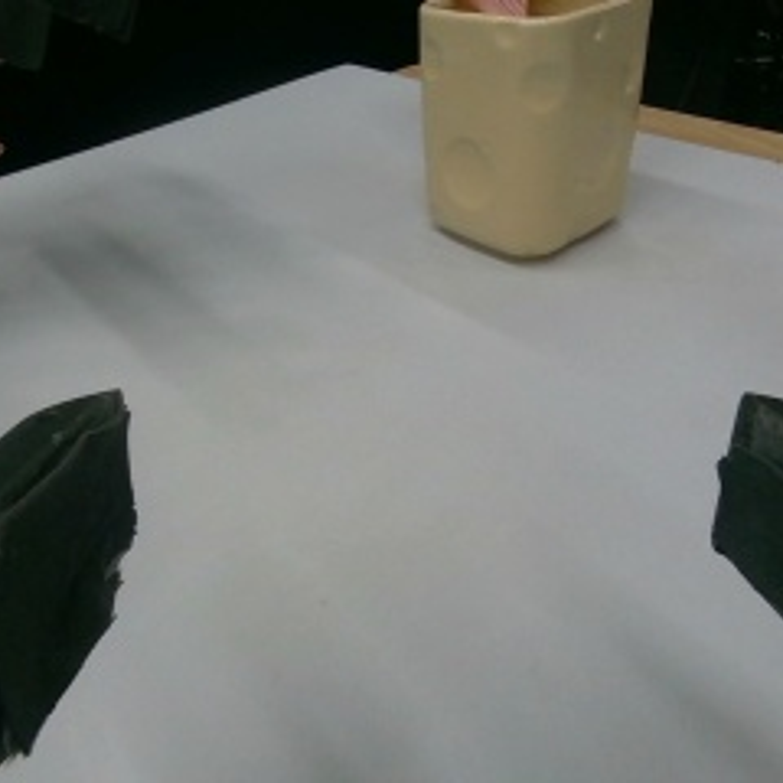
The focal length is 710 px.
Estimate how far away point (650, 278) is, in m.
0.324
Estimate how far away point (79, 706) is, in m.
0.190
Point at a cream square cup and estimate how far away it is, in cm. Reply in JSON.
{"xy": [533, 125], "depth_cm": 29.6}
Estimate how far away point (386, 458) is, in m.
0.251
